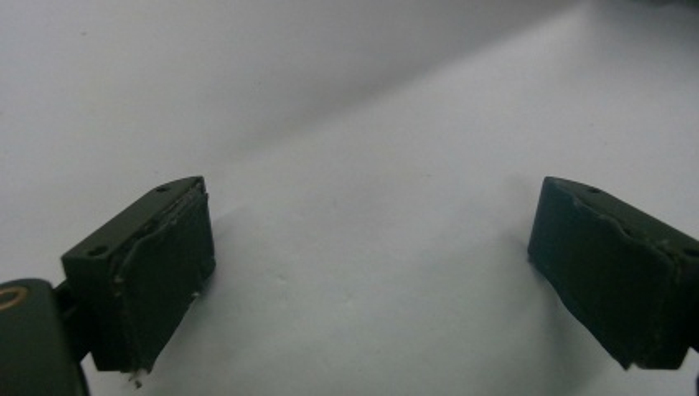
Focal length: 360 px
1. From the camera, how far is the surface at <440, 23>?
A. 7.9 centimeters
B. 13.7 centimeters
B
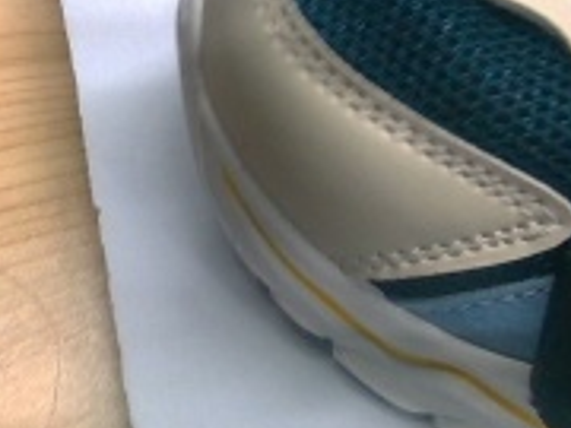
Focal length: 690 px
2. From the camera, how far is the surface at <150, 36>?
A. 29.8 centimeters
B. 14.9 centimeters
B
